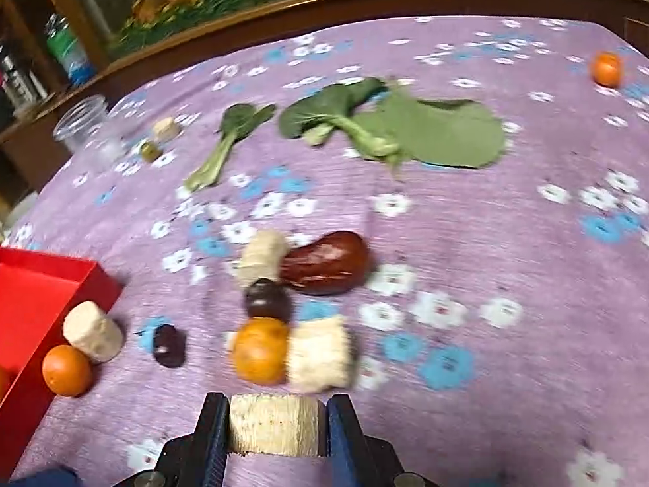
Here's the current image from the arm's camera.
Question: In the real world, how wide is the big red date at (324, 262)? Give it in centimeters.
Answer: 3.1 cm

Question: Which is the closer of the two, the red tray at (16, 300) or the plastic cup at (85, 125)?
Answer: The red tray

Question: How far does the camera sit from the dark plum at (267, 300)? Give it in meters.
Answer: 0.212 m

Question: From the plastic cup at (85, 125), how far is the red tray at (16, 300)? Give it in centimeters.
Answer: 22.8 cm

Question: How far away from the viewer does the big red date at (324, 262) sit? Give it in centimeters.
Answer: 20.9 cm

